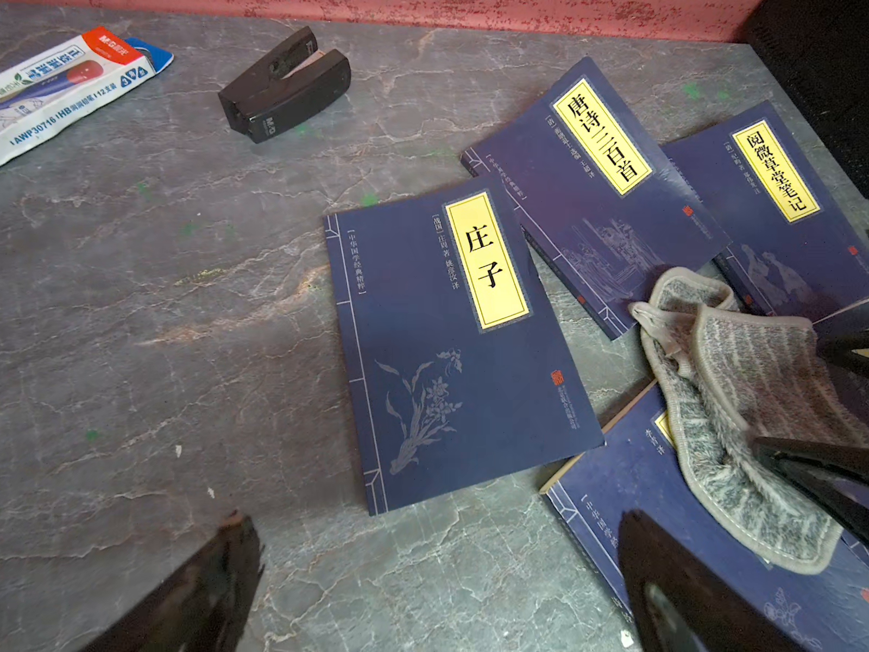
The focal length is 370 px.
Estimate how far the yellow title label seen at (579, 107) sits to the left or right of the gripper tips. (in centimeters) Right 11.7 centimeters.
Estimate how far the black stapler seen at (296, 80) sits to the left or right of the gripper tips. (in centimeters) Left 11.0 centimeters.
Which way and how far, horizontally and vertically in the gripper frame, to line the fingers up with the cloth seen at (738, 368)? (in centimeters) Right 19.7 centimeters, down 4.5 centimeters.
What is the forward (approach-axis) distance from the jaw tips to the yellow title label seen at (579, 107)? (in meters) 0.286 meters.
